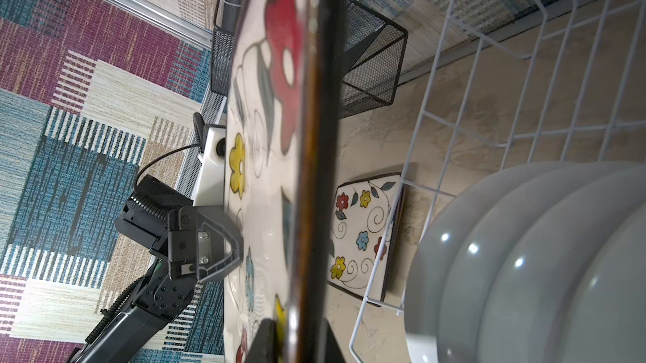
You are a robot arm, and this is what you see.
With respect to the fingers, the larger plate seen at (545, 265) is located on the right.
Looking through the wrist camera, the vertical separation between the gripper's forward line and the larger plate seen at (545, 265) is eight millimetres up.
